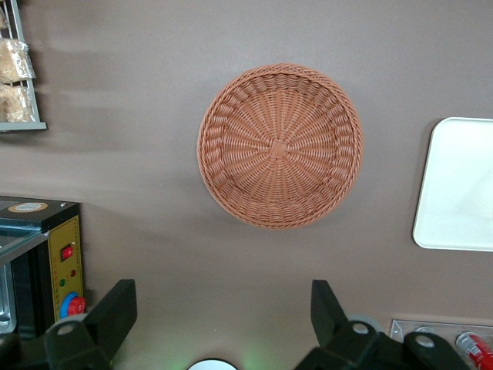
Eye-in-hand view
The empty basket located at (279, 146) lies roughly 43.6 cm from the fingertips.
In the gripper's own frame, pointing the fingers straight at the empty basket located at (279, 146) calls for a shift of 7.3 cm right and 6.5 cm up.
